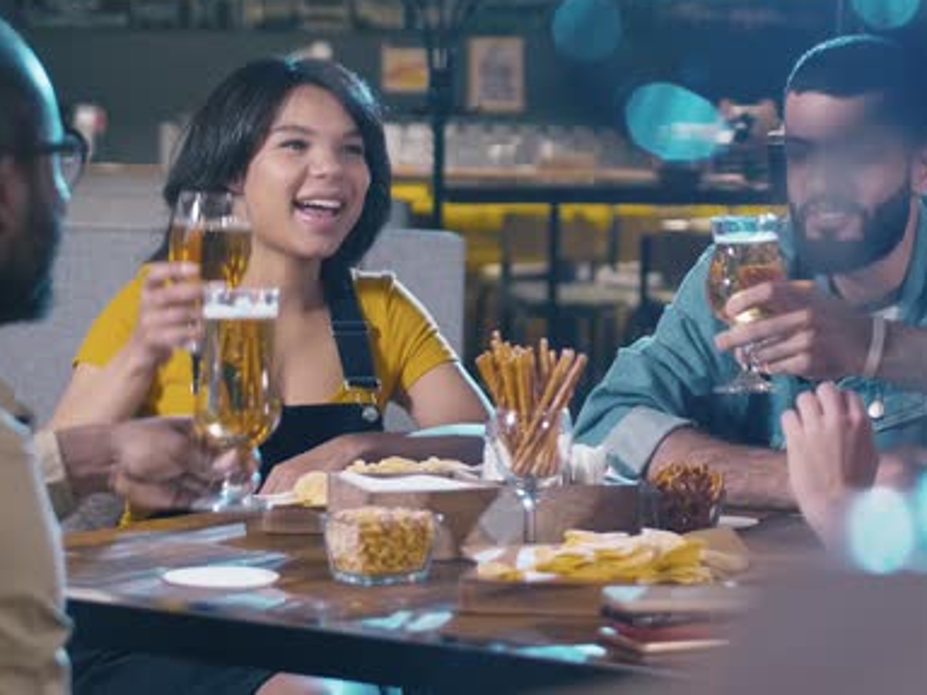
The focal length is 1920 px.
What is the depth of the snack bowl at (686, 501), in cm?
246.7
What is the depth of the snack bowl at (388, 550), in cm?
213.5
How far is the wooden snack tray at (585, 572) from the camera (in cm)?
204.5
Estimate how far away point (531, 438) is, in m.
2.389
